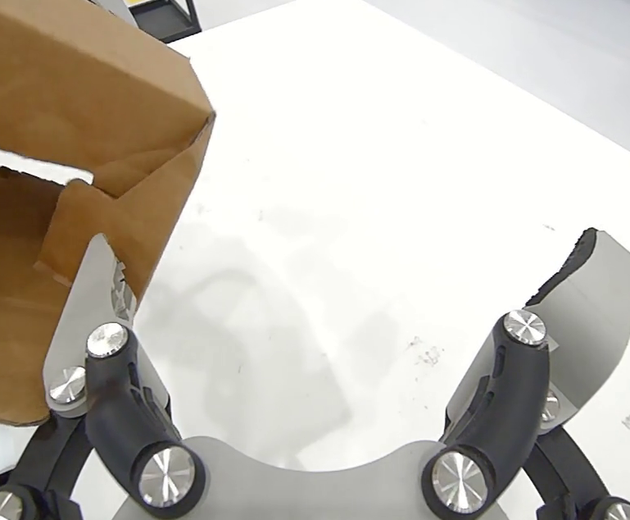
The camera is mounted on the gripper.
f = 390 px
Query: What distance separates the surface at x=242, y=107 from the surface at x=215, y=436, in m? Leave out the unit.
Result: 0.363
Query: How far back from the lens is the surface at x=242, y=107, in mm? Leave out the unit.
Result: 476
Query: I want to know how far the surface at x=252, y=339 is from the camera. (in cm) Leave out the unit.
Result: 31.6
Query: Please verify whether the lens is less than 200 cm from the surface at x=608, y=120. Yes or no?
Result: Yes
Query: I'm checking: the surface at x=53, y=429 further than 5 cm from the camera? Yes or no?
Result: Yes
